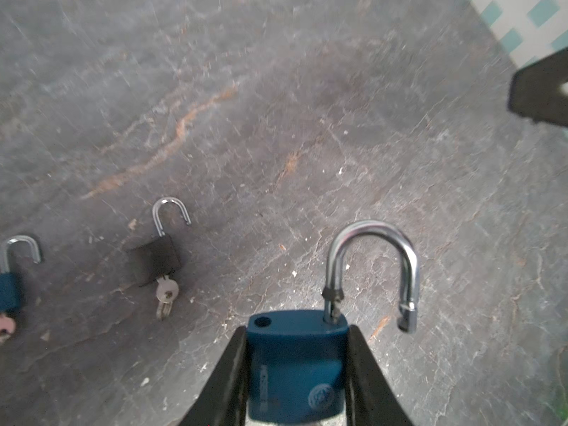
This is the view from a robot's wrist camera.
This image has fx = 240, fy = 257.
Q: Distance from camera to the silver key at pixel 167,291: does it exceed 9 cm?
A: yes
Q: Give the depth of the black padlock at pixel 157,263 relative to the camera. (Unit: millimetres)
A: 193 mm
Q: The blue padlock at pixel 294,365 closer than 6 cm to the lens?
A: no
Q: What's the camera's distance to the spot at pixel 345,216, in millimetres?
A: 243 mm
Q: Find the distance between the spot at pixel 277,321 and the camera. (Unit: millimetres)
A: 91 mm
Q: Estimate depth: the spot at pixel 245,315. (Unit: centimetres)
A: 20.5 cm
